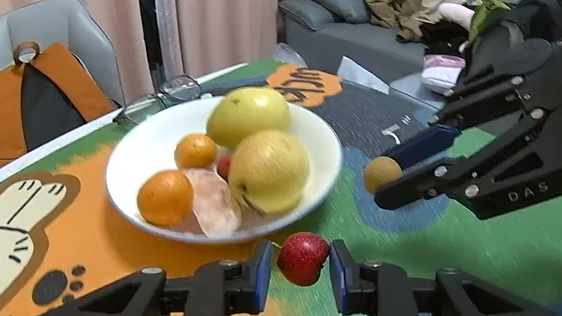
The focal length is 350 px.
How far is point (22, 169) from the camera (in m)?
0.32
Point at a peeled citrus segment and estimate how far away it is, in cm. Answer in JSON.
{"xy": [215, 208], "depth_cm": 24.0}
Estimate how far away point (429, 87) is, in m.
1.11
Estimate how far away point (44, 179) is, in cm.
31.0
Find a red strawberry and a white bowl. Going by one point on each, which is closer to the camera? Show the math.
Red strawberry: pixel (304, 253), depth ≈ 14.4 cm
White bowl: pixel (144, 153), depth ≈ 30.7 cm
Depths: 14.4 < 30.7
Closer to the camera: red strawberry
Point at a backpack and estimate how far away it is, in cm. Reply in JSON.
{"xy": [44, 95], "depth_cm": 52.7}
